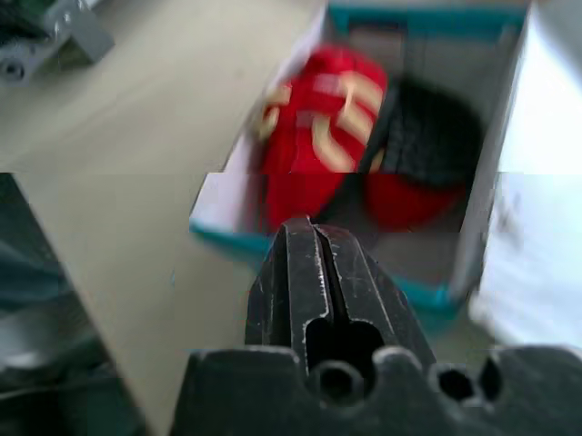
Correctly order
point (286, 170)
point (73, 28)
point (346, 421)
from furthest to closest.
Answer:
point (73, 28) → point (286, 170) → point (346, 421)

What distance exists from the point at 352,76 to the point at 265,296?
17.7 cm

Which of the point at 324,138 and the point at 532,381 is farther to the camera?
the point at 324,138

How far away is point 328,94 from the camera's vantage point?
0.663 ft

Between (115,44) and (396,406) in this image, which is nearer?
(396,406)

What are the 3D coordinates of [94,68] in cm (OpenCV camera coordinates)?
(-23.3, -18.1, 43.1)

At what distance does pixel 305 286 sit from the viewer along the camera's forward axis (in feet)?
0.21

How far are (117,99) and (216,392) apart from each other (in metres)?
0.41

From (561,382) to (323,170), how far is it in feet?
0.52

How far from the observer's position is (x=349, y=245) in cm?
7.5

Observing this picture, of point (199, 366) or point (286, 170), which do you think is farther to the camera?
point (286, 170)

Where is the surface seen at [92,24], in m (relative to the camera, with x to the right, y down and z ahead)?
(-0.229, -0.227, 0.418)

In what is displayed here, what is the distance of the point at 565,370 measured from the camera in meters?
0.05

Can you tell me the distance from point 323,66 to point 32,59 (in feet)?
1.14

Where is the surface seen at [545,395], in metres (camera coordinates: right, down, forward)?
(0.033, 0.022, 0.045)

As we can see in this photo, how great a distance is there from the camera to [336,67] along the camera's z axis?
0.688 feet

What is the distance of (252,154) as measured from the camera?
0.21 metres

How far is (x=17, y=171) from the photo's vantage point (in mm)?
373

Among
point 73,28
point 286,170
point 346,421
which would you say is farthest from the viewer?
point 73,28

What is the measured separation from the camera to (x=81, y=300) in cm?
27.0

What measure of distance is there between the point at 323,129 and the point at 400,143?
52 mm

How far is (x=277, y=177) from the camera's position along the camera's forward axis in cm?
20.2

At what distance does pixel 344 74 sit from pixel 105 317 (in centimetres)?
23.0
